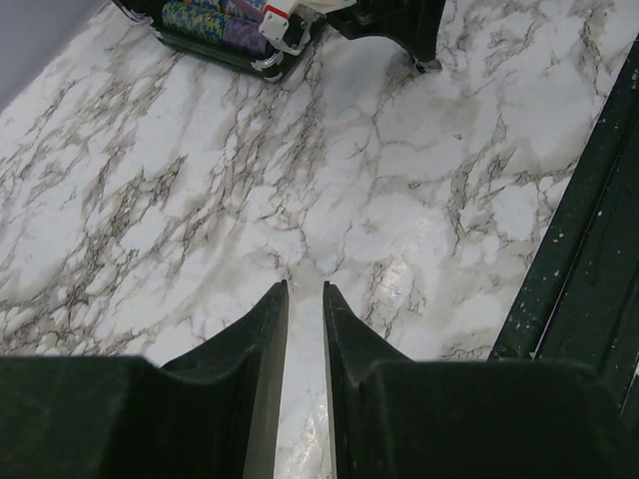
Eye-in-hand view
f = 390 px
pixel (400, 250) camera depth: 358 millimeters
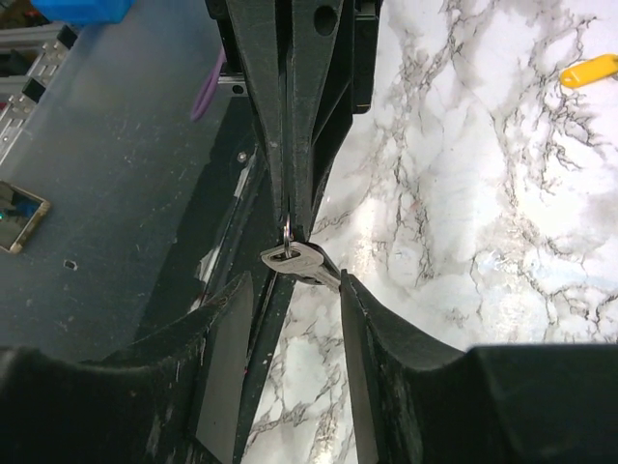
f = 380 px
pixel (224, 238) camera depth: 394 millimeters
